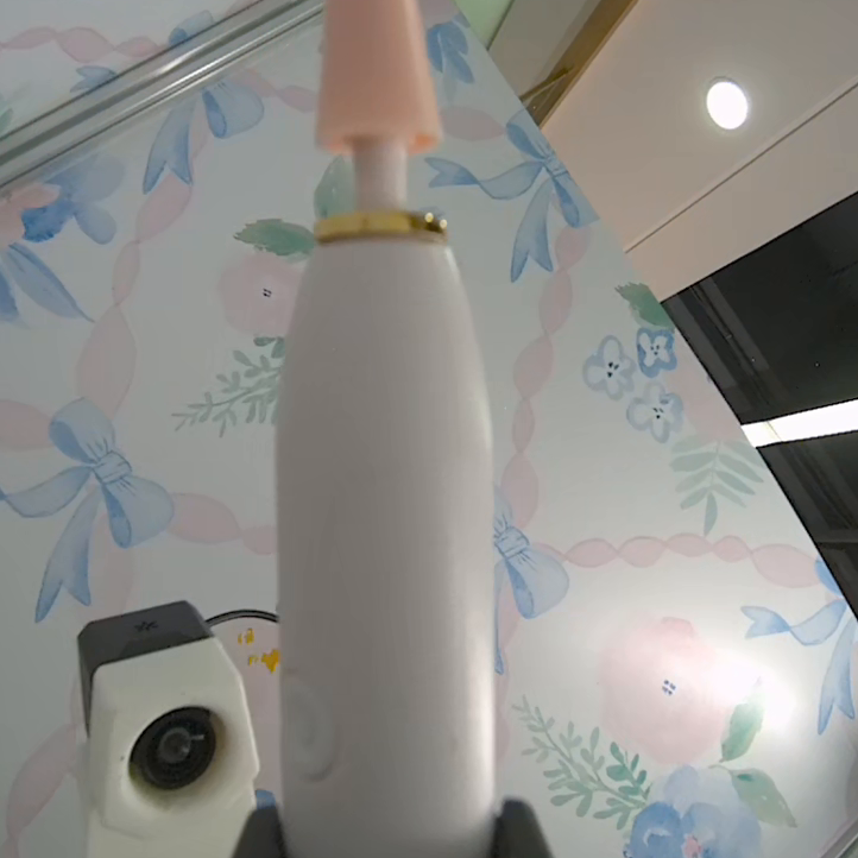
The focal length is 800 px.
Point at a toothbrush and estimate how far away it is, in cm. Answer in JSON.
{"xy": [380, 439], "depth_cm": 7.4}
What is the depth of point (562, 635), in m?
0.78
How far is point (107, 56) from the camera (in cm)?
73.2
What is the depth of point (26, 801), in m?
0.69
